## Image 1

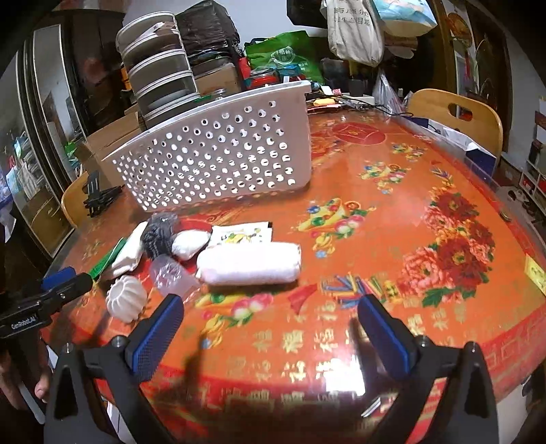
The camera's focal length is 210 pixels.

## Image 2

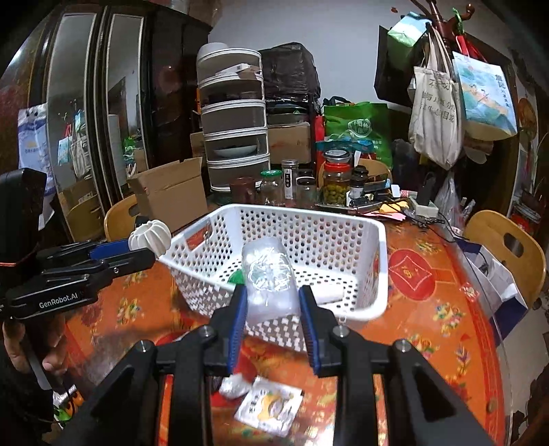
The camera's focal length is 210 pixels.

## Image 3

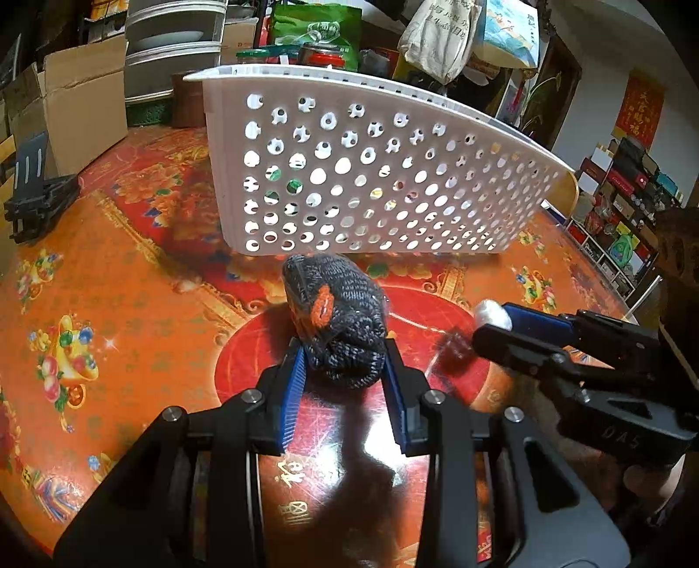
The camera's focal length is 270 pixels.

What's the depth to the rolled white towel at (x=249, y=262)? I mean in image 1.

15.0 cm

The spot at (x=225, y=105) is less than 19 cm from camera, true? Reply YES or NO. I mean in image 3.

YES

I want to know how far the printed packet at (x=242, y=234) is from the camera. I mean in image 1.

20.1 cm

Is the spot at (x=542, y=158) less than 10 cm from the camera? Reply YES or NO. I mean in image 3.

NO

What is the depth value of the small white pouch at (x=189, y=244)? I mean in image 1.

18.9 cm

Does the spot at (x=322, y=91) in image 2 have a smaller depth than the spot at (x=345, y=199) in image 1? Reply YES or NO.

NO

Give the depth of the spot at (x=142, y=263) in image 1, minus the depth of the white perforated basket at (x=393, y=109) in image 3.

11.4 cm

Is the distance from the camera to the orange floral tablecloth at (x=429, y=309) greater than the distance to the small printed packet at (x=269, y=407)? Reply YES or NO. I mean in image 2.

YES

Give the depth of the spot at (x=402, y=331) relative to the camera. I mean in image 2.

25.7 cm

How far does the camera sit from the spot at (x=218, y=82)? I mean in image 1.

85.4 cm

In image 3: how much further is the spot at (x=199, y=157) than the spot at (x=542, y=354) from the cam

19.3 cm

